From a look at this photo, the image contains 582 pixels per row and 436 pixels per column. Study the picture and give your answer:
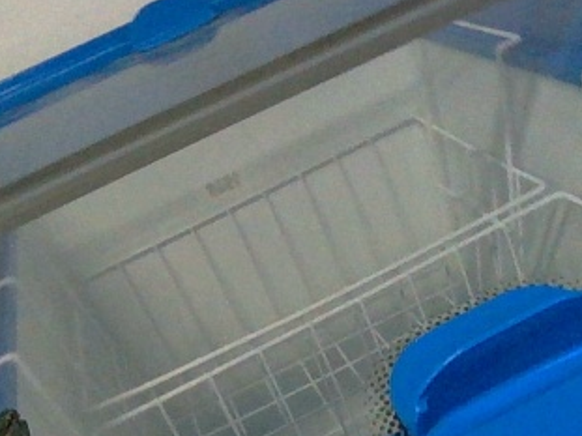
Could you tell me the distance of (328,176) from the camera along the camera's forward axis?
2.485 feet

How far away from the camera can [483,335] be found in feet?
0.752

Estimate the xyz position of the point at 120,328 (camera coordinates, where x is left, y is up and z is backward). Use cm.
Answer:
(16.9, -10.9, -72.7)

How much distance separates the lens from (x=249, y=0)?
2.183 ft

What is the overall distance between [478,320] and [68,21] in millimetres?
549

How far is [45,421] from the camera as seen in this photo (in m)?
0.412

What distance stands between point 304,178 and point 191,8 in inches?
7.69

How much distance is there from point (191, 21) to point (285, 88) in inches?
9.49

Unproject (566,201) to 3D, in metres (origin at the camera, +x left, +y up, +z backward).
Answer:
(-0.201, 0.011, -0.558)

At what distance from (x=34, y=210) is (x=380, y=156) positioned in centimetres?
43.2

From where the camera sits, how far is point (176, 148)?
418mm

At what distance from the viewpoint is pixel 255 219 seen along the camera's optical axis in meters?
0.747

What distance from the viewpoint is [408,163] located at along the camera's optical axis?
2.561ft

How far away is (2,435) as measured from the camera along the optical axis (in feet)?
0.289

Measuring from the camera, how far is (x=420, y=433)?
0.225m

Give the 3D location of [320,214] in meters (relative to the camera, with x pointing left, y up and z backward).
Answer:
(-0.030, 0.003, -0.770)
